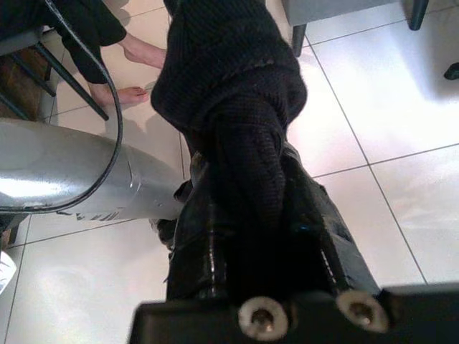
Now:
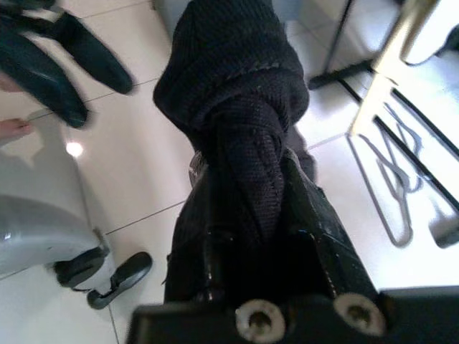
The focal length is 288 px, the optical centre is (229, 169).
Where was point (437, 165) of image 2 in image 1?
out of view
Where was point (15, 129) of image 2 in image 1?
[134, 96]
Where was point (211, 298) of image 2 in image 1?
on the gripper
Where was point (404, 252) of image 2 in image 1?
out of view
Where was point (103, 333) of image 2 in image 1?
hidden
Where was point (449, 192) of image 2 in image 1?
out of view
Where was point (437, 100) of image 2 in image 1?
out of view
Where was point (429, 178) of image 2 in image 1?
out of view
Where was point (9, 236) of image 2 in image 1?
[134, 184]
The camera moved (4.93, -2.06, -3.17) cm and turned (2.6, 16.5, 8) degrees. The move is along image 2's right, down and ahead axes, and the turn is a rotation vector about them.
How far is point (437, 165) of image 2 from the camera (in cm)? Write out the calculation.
Same point in image 1: out of view, so can't triangulate
Estimated depth ≈ 94.7 cm
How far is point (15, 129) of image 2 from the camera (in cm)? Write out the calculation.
Same point in image 1: (134, 96)
Lens distortion: small
Corrected for the turn = (134, 96) rotated by (-2.6, -16.5, -8) degrees = (21, 122)
Parallax in y = 122 - 129 = -7 px, too small to triangulate
Estimated depth ≈ 100.8 cm
